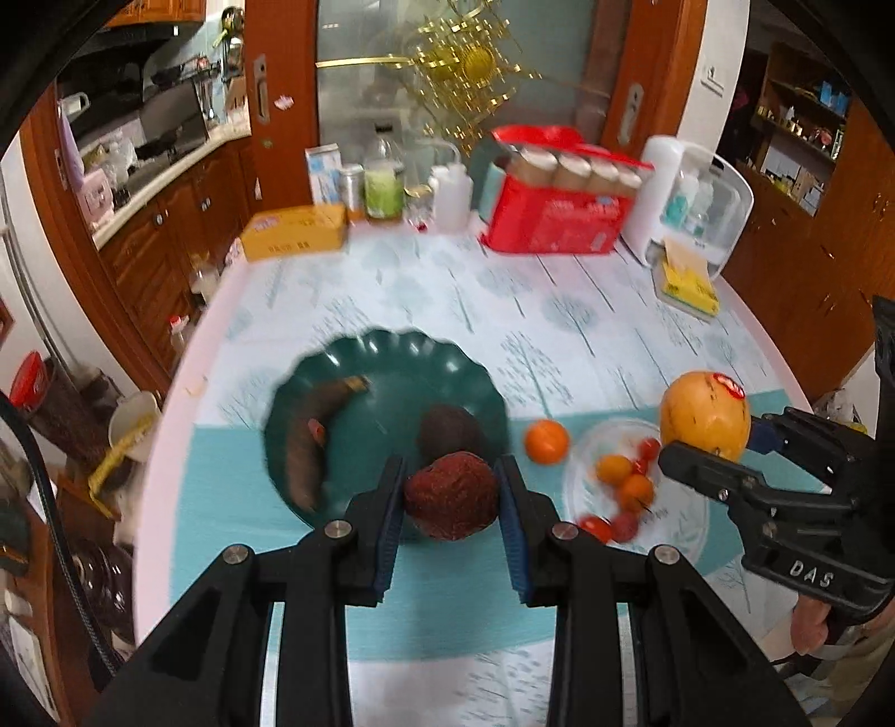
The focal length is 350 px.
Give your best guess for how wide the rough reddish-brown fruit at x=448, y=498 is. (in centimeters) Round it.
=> 3 centimeters
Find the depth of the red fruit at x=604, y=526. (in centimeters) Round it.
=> 27 centimeters
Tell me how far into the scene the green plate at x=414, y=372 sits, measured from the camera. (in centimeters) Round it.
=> 38 centimeters
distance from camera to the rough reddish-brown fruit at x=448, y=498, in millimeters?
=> 102 millimeters
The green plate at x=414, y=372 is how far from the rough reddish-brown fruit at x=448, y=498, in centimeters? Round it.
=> 28 centimeters
